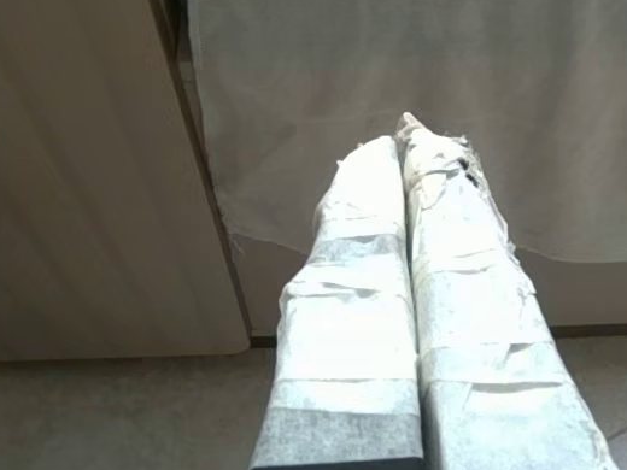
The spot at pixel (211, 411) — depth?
~0.716 meters
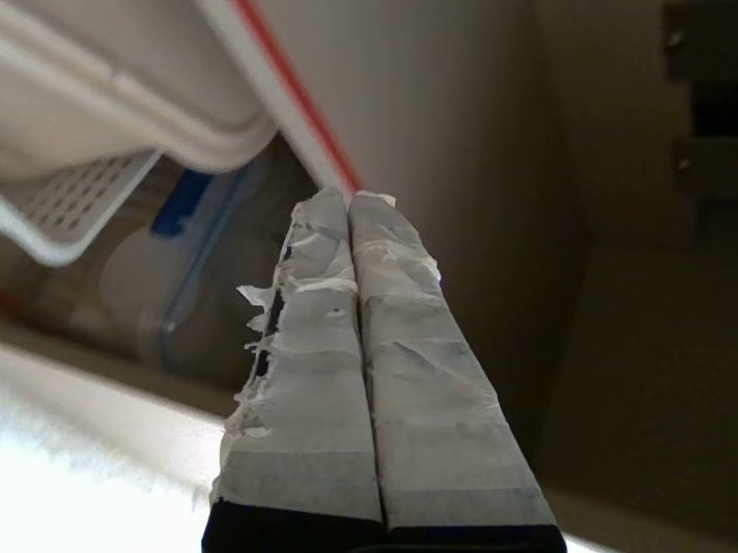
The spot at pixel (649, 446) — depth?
~0.621 meters
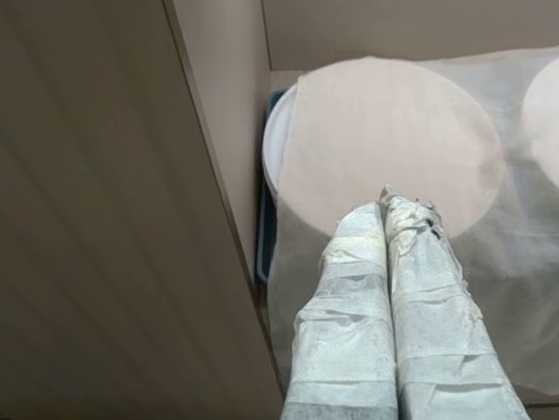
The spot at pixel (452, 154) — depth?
~0.567 meters
